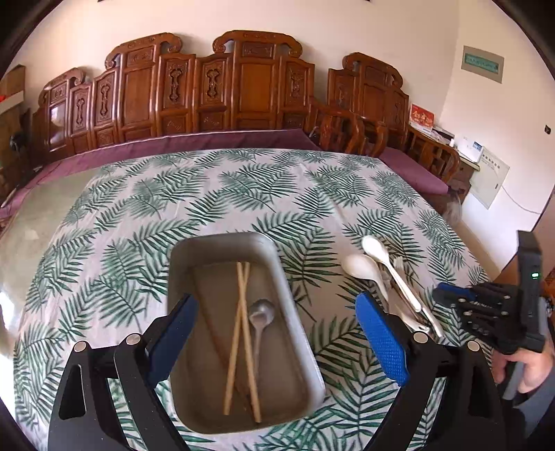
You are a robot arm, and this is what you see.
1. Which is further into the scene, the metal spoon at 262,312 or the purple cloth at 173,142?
The purple cloth is the more distant one.
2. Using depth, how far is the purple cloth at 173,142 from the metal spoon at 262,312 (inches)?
Estimated: 39.2 inches.
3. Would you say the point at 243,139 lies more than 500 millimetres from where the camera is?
Yes
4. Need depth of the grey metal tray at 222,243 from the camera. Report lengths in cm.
Depth: 25.6 centimetres.
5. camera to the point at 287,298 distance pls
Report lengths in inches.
8.2 inches.
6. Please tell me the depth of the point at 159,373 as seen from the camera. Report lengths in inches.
Depth: 2.5 inches.
